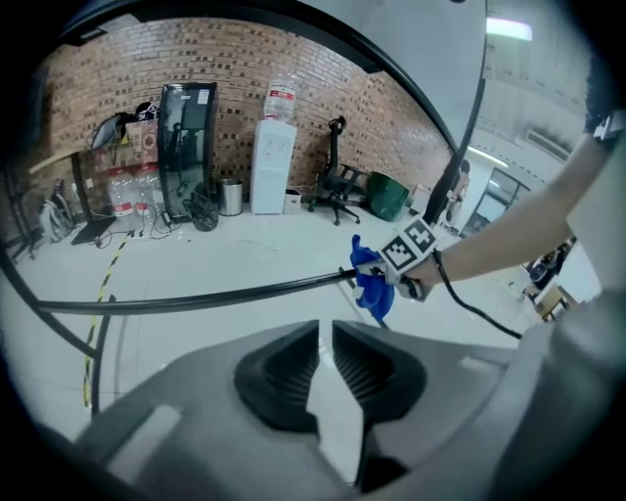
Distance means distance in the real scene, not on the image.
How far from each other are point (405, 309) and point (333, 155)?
4.717 feet

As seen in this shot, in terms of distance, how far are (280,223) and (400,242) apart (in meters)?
1.20

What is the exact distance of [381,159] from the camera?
6.891ft

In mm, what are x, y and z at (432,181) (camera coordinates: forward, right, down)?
(3451, 3321, -2062)

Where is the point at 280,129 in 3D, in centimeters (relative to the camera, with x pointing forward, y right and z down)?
(93.7, -30.2, -95.2)

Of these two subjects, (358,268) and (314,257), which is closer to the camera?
(358,268)

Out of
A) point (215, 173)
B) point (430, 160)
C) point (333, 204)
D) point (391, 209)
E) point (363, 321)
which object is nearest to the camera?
point (363, 321)

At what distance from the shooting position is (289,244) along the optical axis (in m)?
1.09

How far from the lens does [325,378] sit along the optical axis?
0.45m

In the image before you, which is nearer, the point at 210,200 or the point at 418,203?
the point at 210,200

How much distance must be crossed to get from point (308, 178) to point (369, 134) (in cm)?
111.0

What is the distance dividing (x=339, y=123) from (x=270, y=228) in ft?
3.98

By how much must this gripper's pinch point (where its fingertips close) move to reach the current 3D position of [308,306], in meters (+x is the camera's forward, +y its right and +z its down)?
(0.600, -0.060, 0.220)

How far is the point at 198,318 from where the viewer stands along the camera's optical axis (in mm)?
490

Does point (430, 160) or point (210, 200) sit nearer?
point (210, 200)

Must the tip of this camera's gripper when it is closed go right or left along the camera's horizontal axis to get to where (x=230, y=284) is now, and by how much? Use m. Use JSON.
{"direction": "left", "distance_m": 0.460}

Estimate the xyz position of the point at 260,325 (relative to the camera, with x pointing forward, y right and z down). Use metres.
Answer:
(0.567, -0.248, 0.313)

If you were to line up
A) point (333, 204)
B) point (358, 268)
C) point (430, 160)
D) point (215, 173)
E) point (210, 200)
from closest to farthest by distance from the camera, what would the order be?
point (358, 268), point (210, 200), point (215, 173), point (333, 204), point (430, 160)

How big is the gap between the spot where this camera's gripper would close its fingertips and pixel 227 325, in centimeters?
61.6

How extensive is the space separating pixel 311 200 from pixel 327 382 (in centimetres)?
193.1

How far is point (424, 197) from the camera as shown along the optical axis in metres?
3.11

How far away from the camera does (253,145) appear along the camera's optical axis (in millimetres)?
1086

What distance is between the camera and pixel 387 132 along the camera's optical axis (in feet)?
5.89

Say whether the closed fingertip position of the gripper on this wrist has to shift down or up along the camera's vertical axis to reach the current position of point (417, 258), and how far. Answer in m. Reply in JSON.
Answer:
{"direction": "up", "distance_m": 0.042}

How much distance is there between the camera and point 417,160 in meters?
2.56

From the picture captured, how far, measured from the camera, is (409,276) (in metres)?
0.27

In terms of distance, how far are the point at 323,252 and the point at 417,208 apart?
137.95 inches
